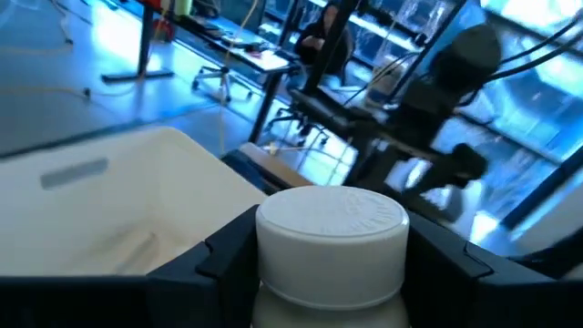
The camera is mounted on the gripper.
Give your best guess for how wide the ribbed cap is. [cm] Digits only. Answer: 4.0
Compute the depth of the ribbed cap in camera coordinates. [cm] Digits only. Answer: 8.2
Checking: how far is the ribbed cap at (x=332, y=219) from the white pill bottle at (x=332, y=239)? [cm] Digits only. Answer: 1.0
